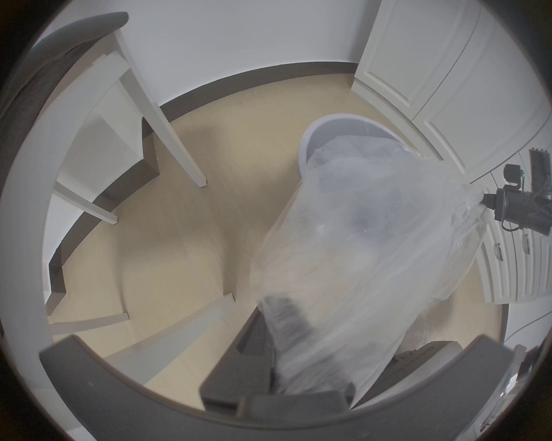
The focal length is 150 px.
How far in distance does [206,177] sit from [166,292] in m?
0.36

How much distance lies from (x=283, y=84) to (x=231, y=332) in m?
1.05

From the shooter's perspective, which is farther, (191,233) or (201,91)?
(201,91)

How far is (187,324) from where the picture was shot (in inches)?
5.24

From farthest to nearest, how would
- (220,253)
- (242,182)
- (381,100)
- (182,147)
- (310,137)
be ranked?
(381,100)
(242,182)
(220,253)
(182,147)
(310,137)

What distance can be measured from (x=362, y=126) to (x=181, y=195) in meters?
0.49

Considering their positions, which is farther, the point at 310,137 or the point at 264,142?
the point at 264,142

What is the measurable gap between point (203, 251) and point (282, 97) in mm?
713

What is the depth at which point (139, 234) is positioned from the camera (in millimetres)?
368

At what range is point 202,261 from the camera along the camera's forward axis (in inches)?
14.11

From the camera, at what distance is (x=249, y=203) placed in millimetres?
409

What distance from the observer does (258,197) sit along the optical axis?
41.5cm

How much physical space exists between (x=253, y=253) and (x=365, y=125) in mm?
369

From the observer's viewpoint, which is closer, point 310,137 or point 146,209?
point 310,137

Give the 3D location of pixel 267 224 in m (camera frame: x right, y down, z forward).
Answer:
(-0.022, 0.012, 0.393)

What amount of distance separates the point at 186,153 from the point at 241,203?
193 millimetres

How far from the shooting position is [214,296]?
336mm

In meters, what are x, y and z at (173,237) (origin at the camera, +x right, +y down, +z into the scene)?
(-0.292, 0.048, 0.373)

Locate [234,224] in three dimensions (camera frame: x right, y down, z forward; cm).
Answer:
(-10.9, 1.1, 39.1)

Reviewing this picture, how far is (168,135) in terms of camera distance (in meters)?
0.23

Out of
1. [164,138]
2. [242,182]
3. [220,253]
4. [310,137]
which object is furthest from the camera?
[242,182]

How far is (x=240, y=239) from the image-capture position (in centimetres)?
38.0

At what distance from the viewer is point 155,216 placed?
1.271ft
